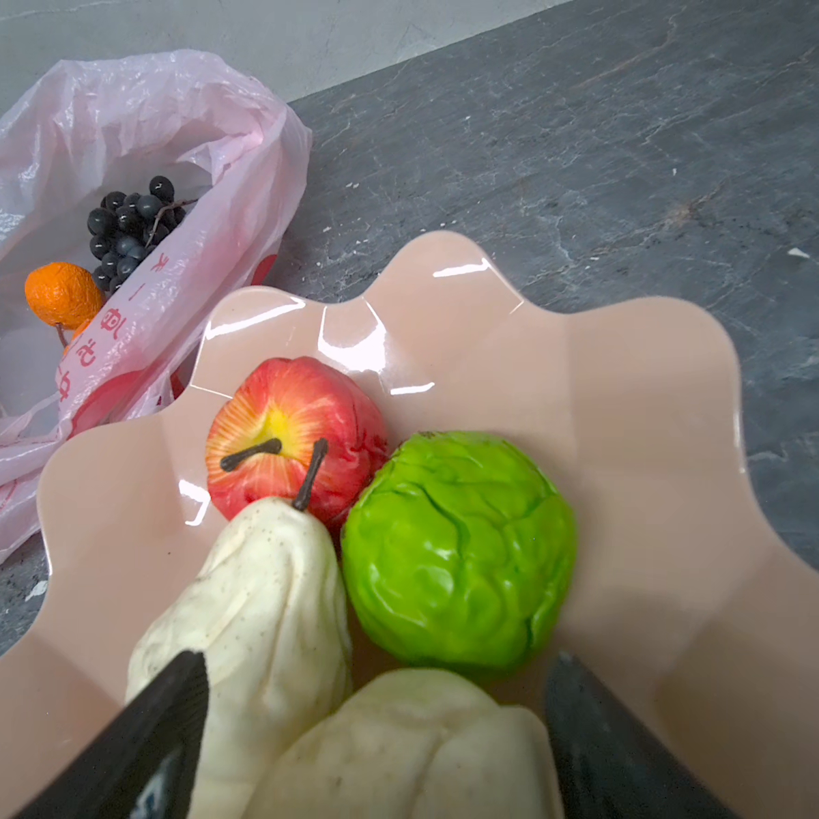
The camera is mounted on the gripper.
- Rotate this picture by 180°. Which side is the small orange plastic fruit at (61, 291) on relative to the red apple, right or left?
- Right
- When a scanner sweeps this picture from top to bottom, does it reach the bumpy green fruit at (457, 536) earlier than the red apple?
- No
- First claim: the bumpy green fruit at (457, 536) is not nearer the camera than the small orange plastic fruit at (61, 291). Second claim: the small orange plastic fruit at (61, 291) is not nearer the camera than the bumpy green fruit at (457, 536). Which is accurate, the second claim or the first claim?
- The second claim
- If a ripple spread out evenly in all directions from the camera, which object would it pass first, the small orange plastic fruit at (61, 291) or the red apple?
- The red apple
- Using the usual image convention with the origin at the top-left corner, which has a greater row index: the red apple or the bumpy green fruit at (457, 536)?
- The bumpy green fruit
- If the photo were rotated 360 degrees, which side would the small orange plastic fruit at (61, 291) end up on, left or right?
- Left
